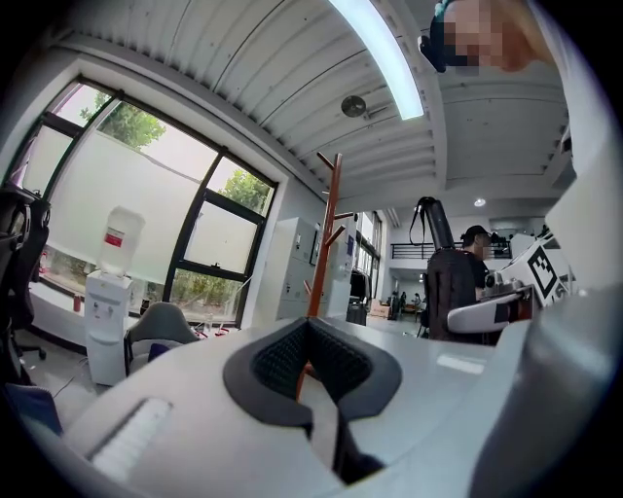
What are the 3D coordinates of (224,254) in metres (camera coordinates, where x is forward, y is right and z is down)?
(1.685, -1.072, 0.092)

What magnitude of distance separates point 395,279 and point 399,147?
5.926 meters

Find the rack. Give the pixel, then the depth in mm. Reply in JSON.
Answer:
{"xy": [325, 242], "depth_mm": 464}

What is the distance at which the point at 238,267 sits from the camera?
182.7 centimetres

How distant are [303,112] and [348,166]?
1054 mm

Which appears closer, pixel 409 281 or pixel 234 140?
pixel 234 140

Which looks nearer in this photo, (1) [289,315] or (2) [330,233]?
(2) [330,233]

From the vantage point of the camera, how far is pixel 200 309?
1435 millimetres

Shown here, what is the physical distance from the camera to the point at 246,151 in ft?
5.417

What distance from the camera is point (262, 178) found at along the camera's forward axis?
2100 millimetres

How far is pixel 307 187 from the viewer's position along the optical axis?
2441 millimetres

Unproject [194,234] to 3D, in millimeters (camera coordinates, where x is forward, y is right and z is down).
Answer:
(1411, -1313, -138)

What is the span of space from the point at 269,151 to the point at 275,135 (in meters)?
0.250

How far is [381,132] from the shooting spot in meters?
1.387

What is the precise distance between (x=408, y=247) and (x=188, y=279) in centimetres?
720.4

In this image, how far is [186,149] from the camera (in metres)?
1.255

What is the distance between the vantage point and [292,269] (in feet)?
5.000

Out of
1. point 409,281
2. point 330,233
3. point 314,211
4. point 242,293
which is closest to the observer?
point 330,233
